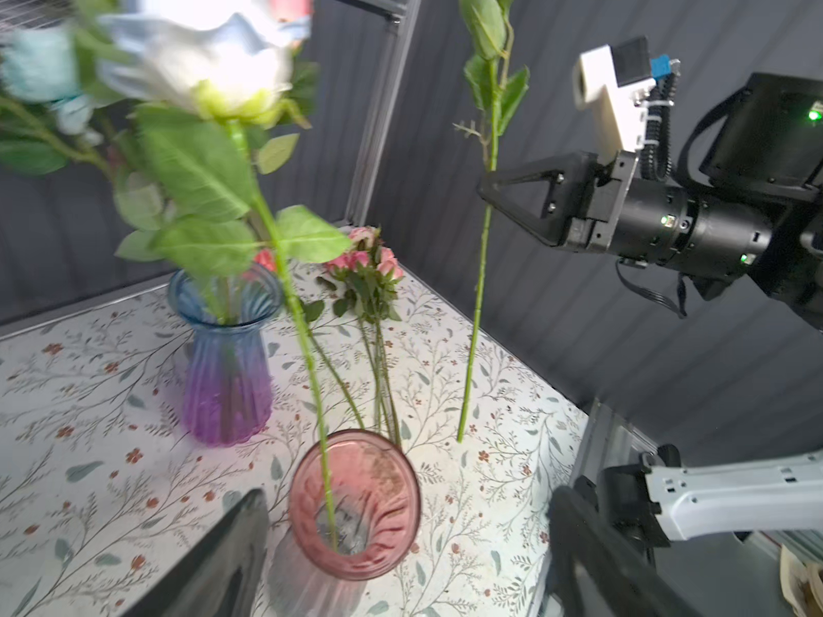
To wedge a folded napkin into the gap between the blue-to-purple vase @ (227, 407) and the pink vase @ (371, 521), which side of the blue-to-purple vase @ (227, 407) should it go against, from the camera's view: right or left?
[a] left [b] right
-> b
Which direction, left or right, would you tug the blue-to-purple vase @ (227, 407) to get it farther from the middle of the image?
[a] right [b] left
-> b
